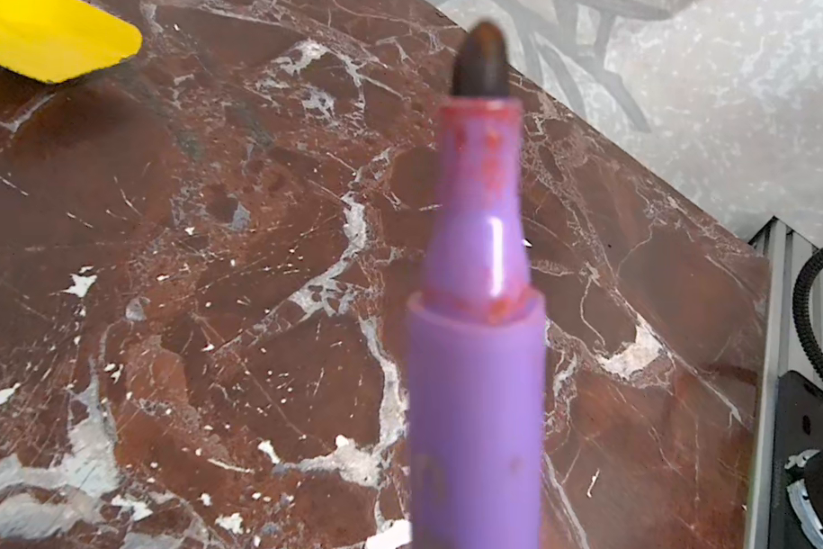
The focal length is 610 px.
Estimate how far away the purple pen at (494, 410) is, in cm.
6.4
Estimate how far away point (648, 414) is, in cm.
34.2
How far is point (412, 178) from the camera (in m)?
0.384
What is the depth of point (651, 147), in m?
0.616
